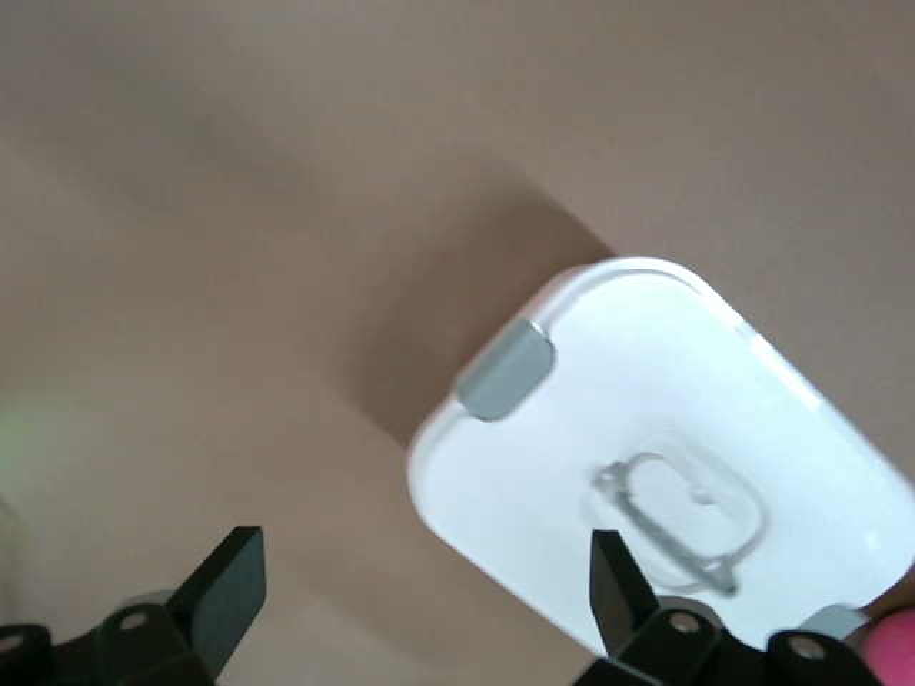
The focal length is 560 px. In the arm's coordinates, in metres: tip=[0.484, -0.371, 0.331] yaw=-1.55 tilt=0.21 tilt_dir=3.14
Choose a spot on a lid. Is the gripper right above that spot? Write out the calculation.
Lid: pixel (626, 408)
Going straight down, the gripper lands at: (450, 306)
Offset right in the picture ~ 0.111 m
Offset up in the picture ~ -0.032 m
Picture right, in the arm's axes = (cos(yaw), sin(yaw)) = (cos(-1.55), sin(-1.55)) = (0.021, -1.000)
Picture up, in the arm's axes = (-sin(yaw), cos(yaw)) = (1.000, 0.021)
Move = offset right * picture right + offset up * picture up = 0.111 * (0.021, -1.000) + (-0.032) * (1.000, 0.021) = (-0.030, -0.112) m
Target = tip + move = (0.484, -0.371) + (-0.030, -0.112) = (0.454, -0.483) m
Length of the move = sqrt((-0.030)**2 + (-0.112)**2) = 0.116 m
Lined up (within 0.02 m)? 0.116 >= 0.02, so no
